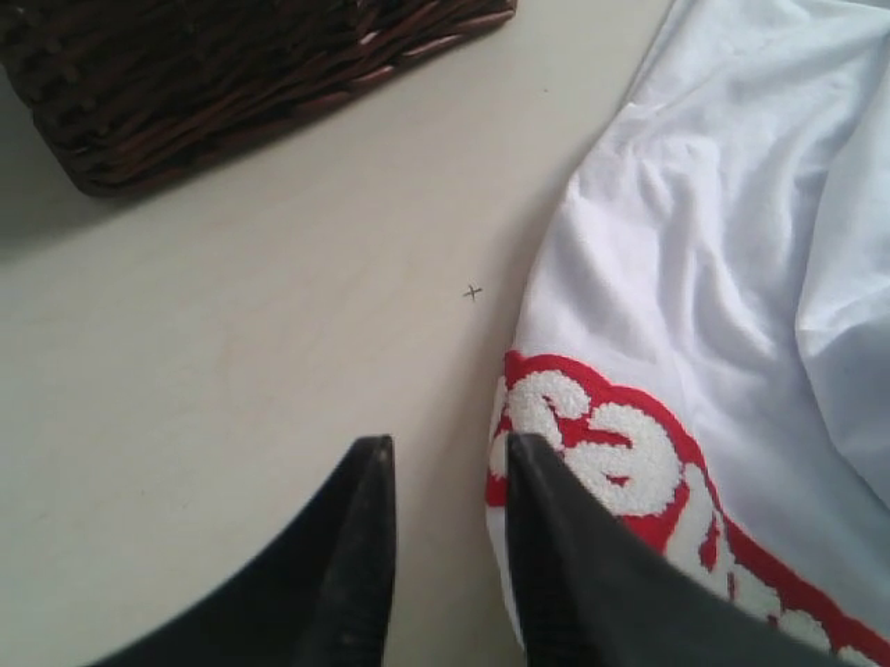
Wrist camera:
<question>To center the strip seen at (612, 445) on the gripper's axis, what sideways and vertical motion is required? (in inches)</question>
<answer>To center the strip seen at (612, 445) on the tool axis, the gripper moves 2.2 inches right and 2.2 inches down.</answer>
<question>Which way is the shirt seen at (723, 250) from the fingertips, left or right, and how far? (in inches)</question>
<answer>4.8 inches right to line up with the shirt seen at (723, 250).</answer>
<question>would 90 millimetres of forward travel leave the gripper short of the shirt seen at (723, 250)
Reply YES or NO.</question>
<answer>YES</answer>
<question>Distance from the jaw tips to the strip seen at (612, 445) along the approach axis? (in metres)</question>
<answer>About 0.100 metres.</answer>
